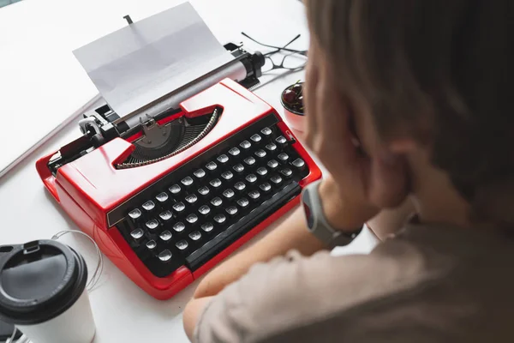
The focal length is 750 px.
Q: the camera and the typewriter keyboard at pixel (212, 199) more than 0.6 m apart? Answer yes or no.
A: yes
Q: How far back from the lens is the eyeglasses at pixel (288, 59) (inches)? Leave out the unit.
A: 48.8
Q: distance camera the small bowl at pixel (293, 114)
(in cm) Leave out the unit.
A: 103.4
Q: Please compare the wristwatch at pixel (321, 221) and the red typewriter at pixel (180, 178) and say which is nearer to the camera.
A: wristwatch
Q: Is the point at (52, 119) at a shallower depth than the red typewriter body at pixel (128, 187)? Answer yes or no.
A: no
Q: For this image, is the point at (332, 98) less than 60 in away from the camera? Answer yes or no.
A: yes
